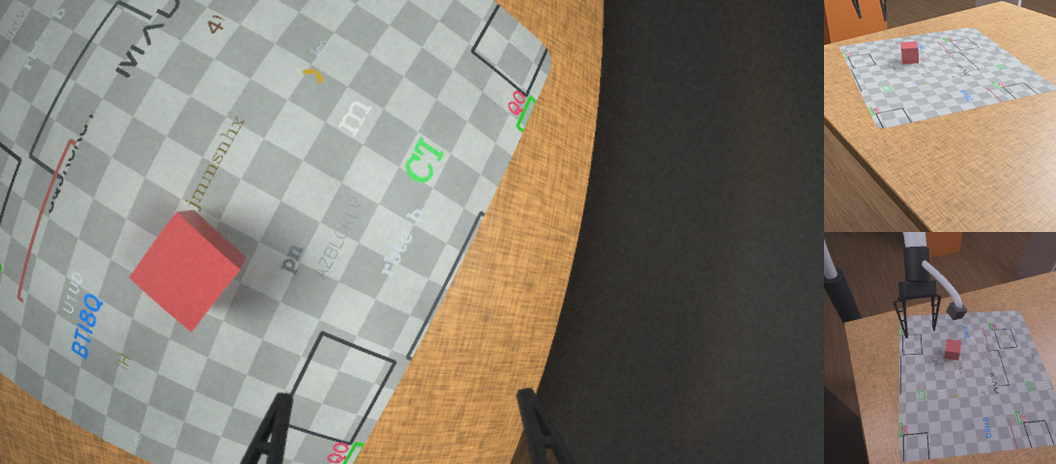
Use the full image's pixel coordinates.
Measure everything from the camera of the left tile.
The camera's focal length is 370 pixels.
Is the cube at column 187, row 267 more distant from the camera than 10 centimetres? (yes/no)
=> Yes
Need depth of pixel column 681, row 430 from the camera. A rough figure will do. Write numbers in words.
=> Thirty-two centimetres
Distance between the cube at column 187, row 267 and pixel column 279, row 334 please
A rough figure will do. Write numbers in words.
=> Eight centimetres
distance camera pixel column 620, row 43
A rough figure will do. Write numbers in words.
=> Fifty-three centimetres
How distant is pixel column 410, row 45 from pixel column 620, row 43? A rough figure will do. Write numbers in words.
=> Fifty-two centimetres
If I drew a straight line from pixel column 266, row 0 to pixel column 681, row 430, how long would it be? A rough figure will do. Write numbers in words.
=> Sixty centimetres
